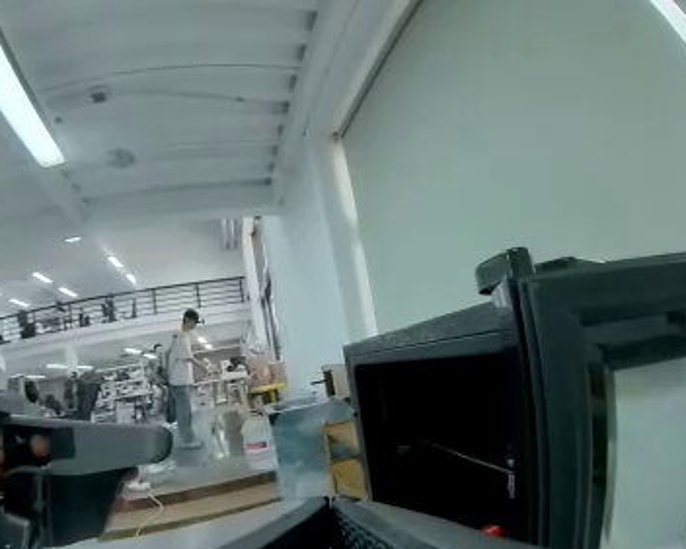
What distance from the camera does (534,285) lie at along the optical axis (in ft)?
0.33

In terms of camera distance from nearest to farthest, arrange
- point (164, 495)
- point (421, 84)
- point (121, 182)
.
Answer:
1. point (421, 84)
2. point (164, 495)
3. point (121, 182)

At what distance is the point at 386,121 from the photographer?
1655 millimetres

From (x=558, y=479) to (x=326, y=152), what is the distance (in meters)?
2.32

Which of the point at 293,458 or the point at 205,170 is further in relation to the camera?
the point at 205,170

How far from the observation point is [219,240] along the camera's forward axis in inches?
187.56

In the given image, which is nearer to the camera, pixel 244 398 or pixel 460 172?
pixel 460 172

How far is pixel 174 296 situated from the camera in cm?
451.5

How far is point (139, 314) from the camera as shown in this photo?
14.675 feet

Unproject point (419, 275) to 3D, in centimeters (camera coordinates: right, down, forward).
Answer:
(37.9, -0.2, 145.0)

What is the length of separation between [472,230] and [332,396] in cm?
129.2

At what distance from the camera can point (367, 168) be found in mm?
1889

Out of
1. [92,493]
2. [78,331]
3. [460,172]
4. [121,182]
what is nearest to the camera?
[92,493]

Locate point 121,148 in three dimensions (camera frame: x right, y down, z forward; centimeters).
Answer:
(-143.1, -90.9, 168.4)

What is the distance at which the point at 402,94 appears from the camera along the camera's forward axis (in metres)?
1.50

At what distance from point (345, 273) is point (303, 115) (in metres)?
1.26

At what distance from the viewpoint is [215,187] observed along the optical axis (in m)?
2.94

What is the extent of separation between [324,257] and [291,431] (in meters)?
1.16

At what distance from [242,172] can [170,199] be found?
30.59 inches

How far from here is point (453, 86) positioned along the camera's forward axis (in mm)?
1169

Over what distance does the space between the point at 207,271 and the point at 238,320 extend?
98.3 cm

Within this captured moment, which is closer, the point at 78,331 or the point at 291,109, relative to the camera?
the point at 291,109

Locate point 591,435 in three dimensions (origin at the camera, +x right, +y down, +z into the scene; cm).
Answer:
(9.6, 5.5, 8.1)
